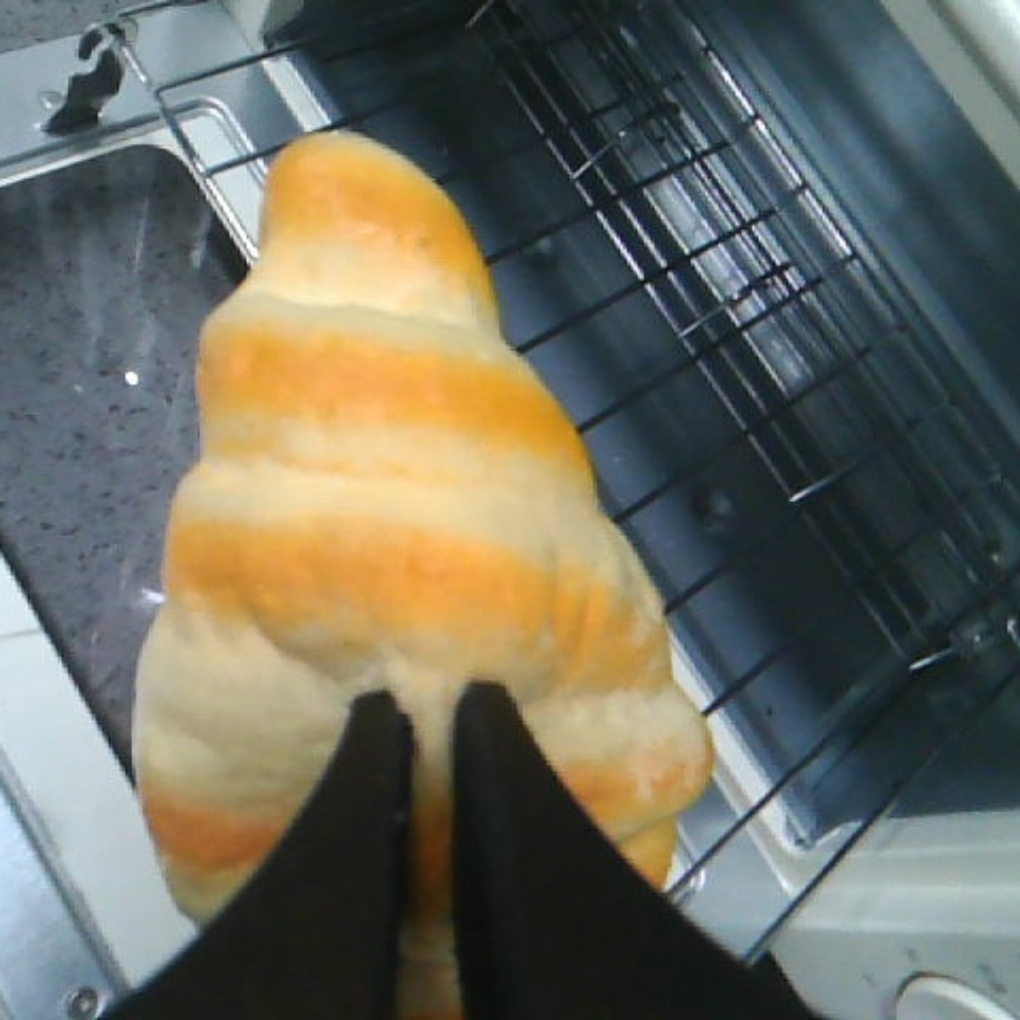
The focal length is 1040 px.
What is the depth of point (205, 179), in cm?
27.4
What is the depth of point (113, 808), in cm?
22.0
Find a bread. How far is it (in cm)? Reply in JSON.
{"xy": [385, 521], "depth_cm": 11.6}
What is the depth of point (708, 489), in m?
0.32
